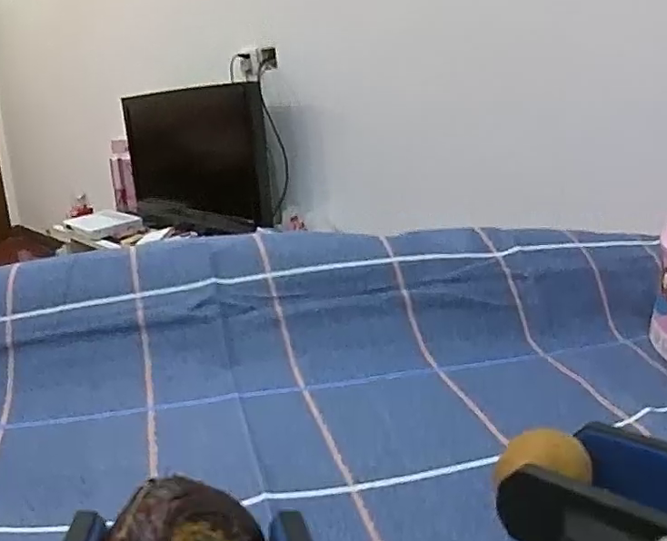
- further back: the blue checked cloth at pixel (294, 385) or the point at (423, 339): The point at (423, 339).
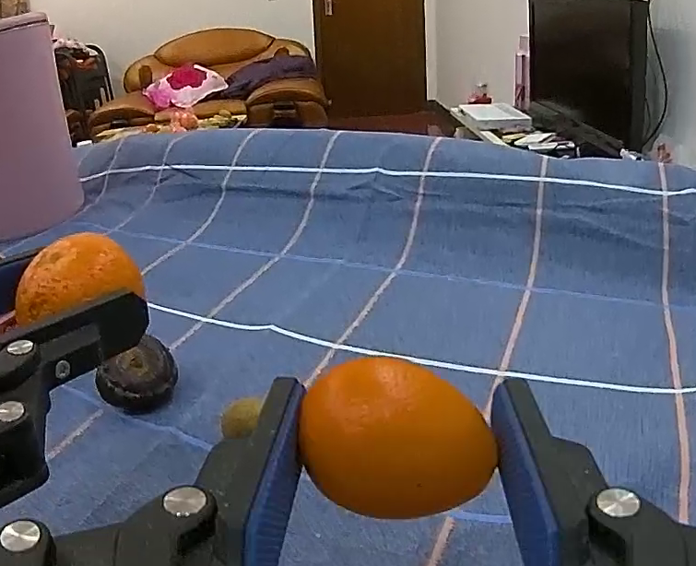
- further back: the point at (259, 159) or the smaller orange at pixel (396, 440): The point at (259, 159).
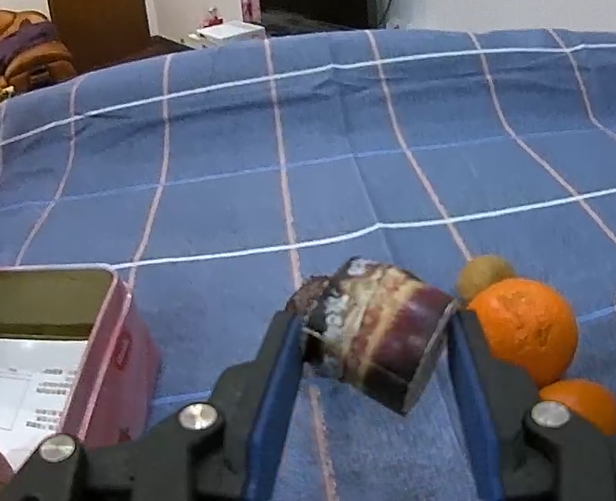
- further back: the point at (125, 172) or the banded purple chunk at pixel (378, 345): The point at (125, 172).
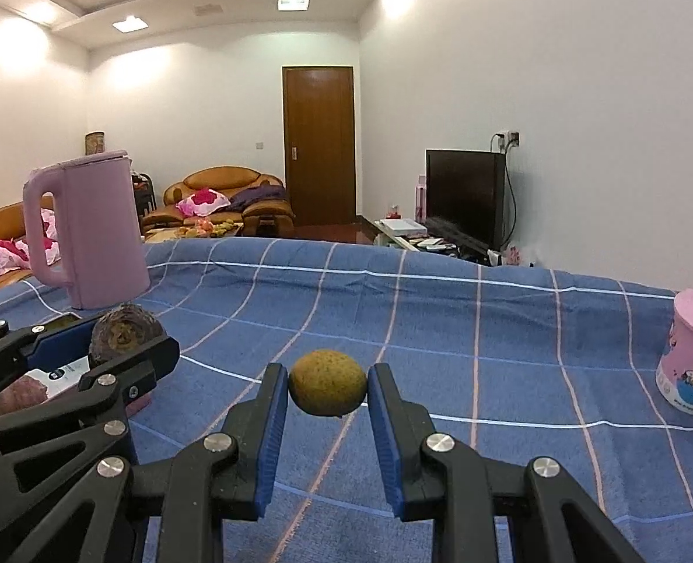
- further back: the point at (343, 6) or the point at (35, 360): The point at (343, 6).
